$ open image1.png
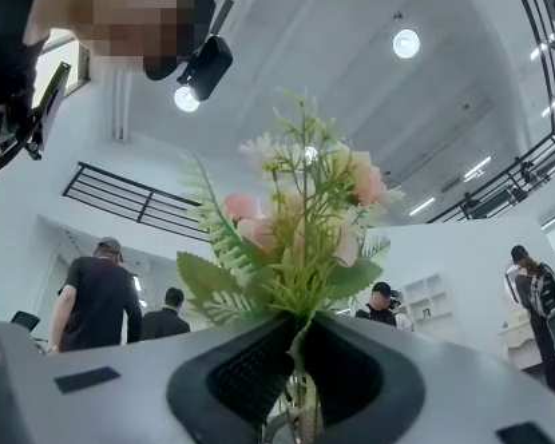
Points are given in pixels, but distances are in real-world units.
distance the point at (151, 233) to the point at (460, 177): 886 cm
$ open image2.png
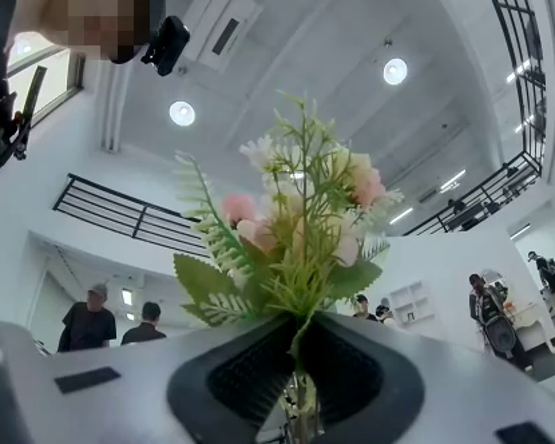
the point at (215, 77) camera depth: 369 cm
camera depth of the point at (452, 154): 496 cm
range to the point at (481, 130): 402 cm
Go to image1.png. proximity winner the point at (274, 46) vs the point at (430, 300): the point at (430, 300)
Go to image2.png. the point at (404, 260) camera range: 341 cm
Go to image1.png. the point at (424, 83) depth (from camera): 342 cm
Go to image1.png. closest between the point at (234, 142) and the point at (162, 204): the point at (162, 204)
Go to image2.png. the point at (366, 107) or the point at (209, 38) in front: the point at (209, 38)
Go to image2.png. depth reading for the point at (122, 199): 343 cm
